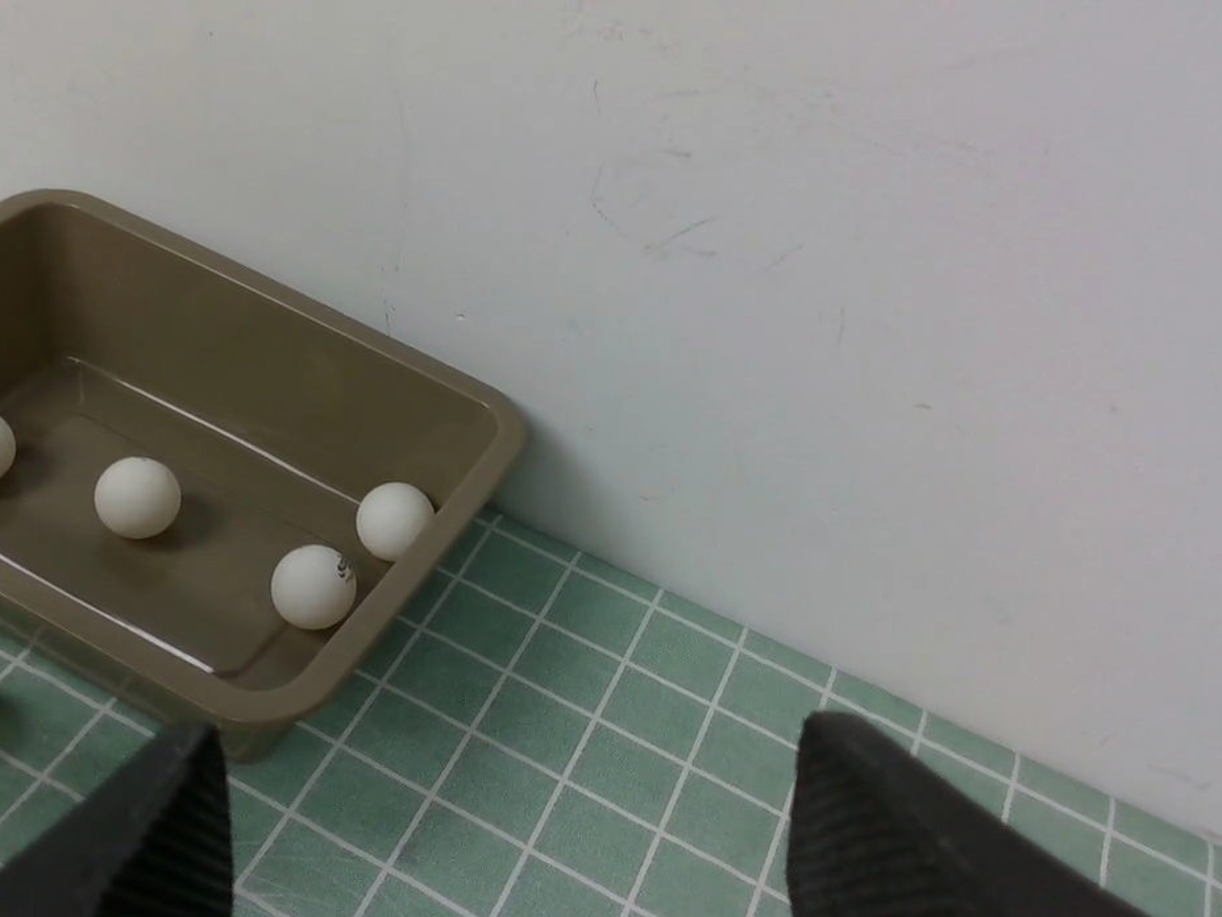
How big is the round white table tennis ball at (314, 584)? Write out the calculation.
Physical size ≈ 3.9 cm
Endpoints: (314, 544), (314, 629)
Size in pixels = 629 - 544 = 85 px
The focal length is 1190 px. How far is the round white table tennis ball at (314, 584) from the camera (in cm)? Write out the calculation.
Distance from the camera = focal length · physical size / size in pixels = 1190 · 3.9 / 85 = 54.6 cm
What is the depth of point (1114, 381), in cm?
46.5
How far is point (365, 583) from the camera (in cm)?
60.0
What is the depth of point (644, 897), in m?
0.507
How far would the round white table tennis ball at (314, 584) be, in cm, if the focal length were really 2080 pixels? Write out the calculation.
Distance from the camera = focal length · physical size / size in pixels = 2080 · 3.9 / 85 = 95.4 cm
